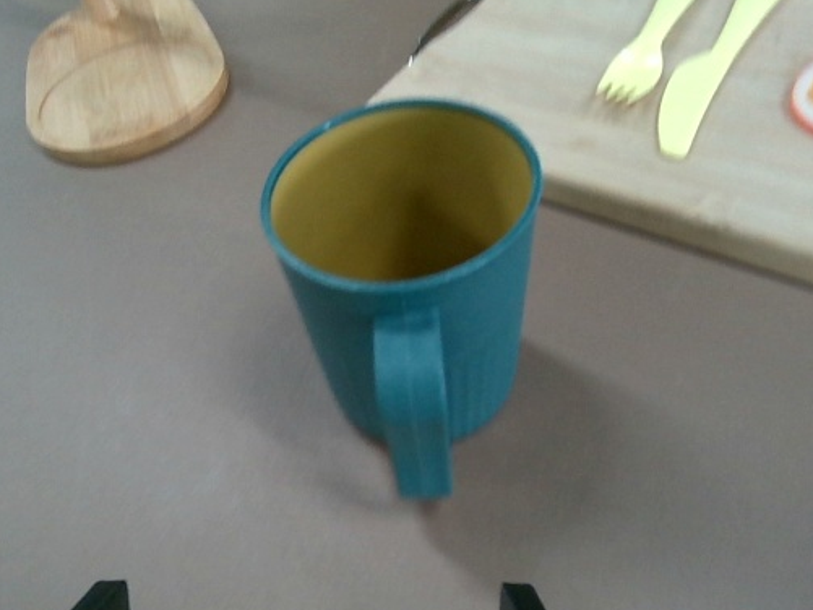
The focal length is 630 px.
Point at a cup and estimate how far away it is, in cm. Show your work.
Position in the image: (401, 205)
Endpoints: (365, 108), (493, 413)
Size in the image = √((493 - 365)² + (413 - 108)²) = 331 px
Actual size ≈ 11.6 cm
Depth = focal length × actual size / size in the image = 630 × 11.6 / 331 = 22.1 cm
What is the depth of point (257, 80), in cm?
41.3
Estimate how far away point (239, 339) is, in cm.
28.8
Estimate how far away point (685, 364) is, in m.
0.242
